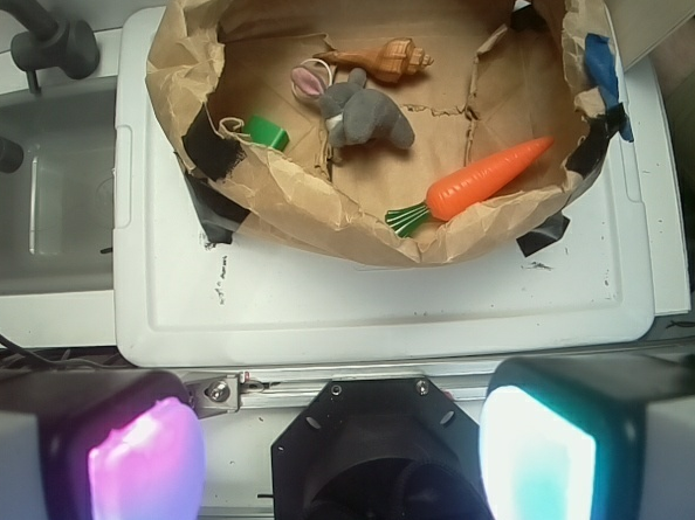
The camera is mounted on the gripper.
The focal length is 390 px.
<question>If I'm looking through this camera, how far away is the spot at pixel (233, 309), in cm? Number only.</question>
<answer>28.4</answer>
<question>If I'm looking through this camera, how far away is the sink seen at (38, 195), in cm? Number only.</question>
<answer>29.9</answer>
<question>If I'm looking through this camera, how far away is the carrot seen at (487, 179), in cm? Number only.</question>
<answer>26.2</answer>
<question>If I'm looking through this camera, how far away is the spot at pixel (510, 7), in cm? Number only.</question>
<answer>29.2</answer>
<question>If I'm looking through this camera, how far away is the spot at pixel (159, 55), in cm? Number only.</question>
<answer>19.5</answer>
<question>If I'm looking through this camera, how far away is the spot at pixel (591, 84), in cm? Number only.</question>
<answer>19.6</answer>
